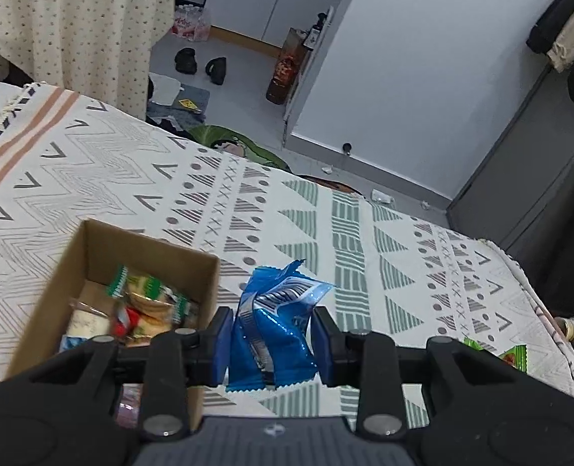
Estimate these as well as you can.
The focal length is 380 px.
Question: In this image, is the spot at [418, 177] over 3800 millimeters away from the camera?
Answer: no

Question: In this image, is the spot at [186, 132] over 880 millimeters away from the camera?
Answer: yes

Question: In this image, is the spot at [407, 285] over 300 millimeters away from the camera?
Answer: yes

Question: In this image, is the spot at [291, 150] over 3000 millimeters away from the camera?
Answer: no

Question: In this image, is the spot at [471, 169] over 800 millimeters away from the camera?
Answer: yes

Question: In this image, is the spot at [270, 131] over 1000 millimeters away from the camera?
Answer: yes

